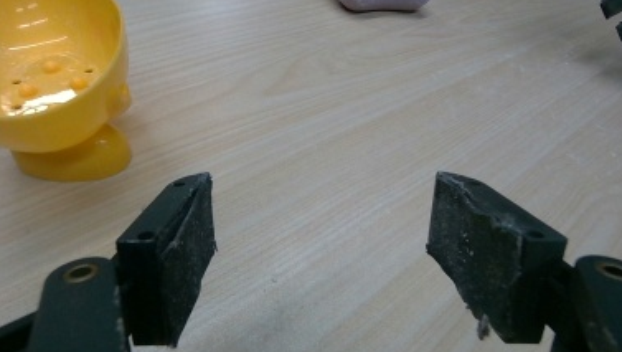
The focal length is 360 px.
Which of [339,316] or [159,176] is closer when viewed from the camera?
[339,316]

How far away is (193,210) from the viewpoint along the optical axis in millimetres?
81

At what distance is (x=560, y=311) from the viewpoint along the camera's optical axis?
2.59 inches

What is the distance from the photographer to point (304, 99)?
233 mm

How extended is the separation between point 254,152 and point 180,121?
48 millimetres

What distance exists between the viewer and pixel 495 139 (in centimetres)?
23.7

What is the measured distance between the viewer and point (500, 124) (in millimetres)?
249

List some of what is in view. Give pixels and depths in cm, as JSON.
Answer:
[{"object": "yellow bowl", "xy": [32, 71], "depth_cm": 17.1}]

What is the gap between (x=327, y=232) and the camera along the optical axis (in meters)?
0.17

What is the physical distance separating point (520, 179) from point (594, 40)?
29.2 cm

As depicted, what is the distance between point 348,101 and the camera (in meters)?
0.24

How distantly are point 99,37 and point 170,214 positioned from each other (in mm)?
162

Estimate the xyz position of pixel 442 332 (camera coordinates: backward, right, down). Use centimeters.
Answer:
(-14.4, 5.2, 6.2)

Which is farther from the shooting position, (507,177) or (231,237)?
(507,177)

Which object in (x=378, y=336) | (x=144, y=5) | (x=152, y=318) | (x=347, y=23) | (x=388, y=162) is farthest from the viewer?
(x=347, y=23)

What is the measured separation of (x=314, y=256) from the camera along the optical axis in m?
0.16

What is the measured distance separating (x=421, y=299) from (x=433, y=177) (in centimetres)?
7.6

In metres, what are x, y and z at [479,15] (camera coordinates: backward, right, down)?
(-0.389, 0.181, -0.173)
